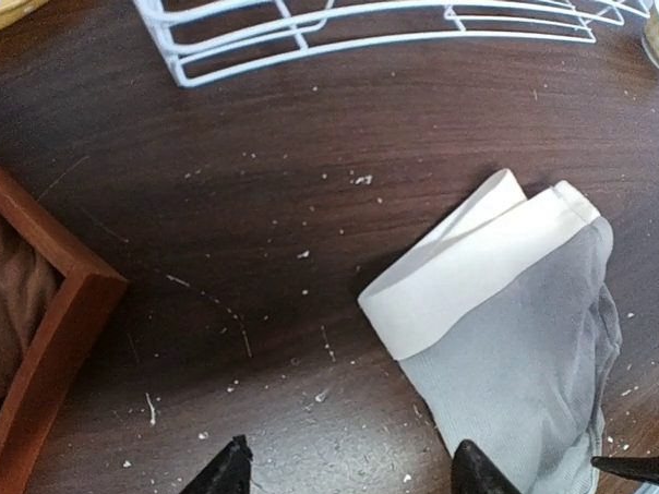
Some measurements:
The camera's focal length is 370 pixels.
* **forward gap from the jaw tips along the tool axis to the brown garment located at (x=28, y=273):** 0.028 m
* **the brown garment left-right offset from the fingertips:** 0.121 m left
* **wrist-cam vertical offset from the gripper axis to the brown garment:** 0.043 m up
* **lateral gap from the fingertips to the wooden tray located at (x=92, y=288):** 0.096 m left
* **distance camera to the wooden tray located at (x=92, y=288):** 0.114 m
